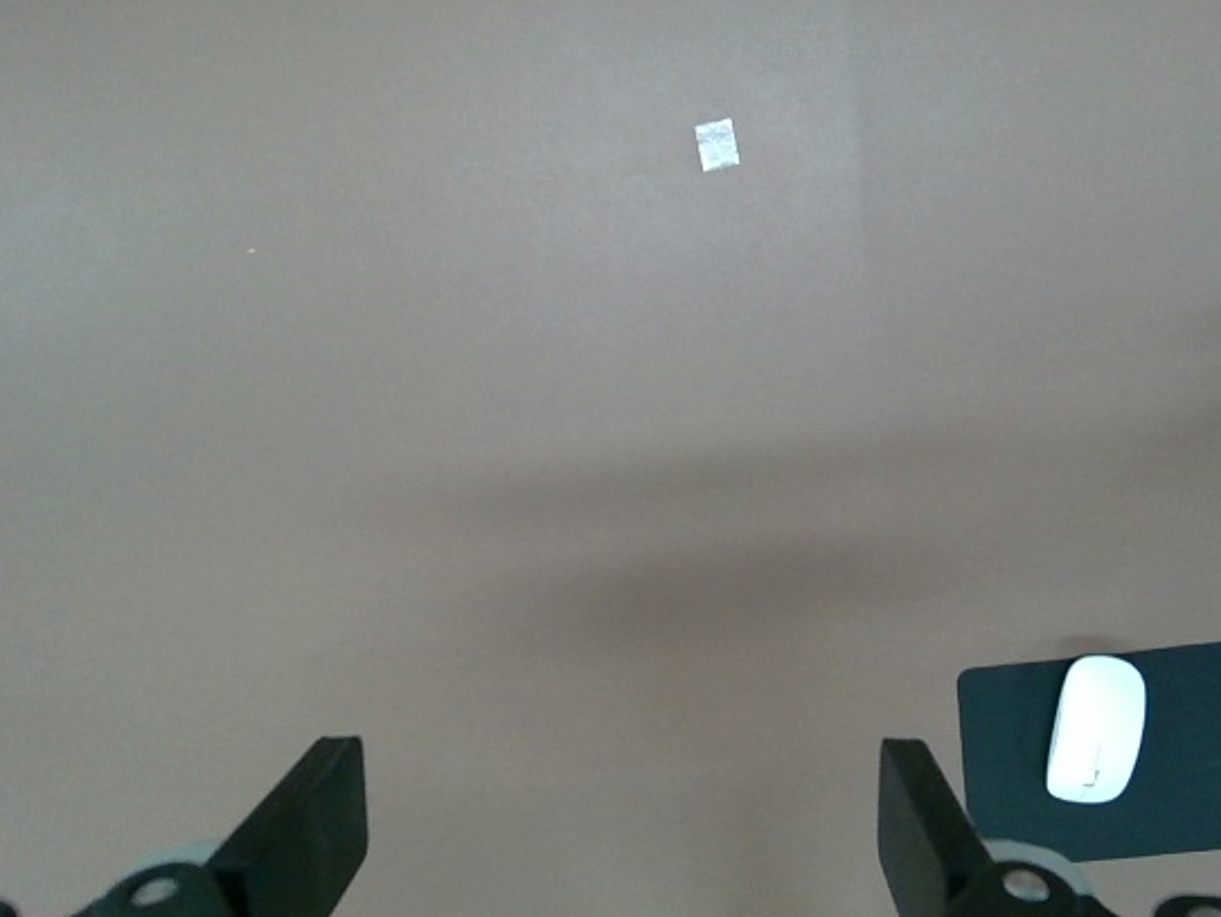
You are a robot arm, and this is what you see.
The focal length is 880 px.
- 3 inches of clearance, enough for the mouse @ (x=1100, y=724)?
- Yes.
